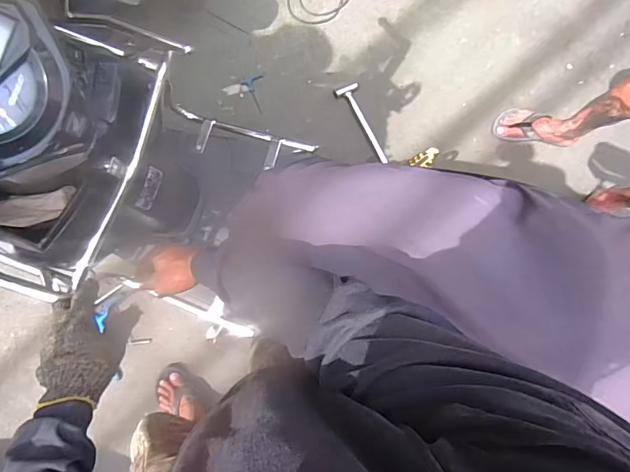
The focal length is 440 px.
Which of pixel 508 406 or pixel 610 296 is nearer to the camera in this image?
pixel 508 406

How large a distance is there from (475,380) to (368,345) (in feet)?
0.31

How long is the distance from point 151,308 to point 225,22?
92.4 cm

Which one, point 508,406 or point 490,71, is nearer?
point 508,406

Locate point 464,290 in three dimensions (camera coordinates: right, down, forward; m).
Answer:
(0.179, 0.064, 0.567)

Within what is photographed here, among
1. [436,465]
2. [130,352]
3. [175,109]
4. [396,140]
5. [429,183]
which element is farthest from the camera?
[396,140]

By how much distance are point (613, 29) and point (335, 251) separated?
1506mm

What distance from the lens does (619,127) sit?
1506 millimetres

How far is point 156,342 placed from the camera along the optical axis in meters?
1.26

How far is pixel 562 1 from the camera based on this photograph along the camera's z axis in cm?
149.7

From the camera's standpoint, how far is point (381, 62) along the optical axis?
1.40 meters

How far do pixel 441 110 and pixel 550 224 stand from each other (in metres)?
0.93

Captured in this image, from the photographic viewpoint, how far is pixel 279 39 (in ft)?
4.50

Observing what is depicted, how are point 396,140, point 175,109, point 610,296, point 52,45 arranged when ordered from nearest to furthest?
point 52,45
point 610,296
point 175,109
point 396,140

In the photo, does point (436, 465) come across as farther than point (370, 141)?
No

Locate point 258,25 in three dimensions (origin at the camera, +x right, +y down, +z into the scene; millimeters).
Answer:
(-190, -700, 1381)

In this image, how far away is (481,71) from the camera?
4.690ft

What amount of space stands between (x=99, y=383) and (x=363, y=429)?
1.193 feet

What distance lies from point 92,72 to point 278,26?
960 mm

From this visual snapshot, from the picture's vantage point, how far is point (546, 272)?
21.44 inches

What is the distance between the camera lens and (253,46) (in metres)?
1.37

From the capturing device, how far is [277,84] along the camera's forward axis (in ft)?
4.47

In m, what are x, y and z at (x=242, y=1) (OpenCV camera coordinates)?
(-0.244, -0.791, 1.390)
